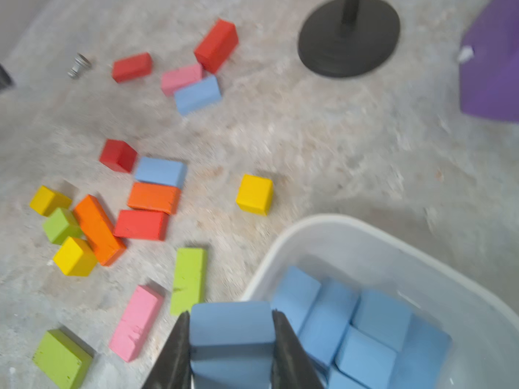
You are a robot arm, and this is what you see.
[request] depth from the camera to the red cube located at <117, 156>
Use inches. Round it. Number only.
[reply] 12
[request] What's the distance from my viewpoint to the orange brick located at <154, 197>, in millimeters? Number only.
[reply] 297
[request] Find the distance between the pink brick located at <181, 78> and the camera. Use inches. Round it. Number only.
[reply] 14
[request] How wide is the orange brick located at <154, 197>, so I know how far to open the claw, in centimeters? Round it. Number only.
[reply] 3
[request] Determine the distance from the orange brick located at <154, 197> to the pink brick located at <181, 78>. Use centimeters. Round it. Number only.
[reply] 17
